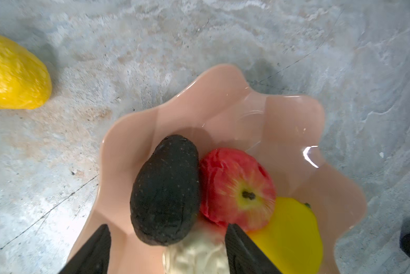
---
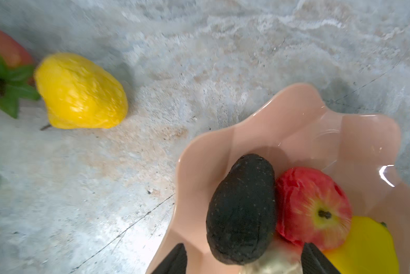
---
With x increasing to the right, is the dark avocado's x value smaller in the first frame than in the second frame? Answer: yes
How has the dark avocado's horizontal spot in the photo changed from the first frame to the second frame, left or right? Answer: right
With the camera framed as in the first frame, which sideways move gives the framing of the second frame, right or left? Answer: left
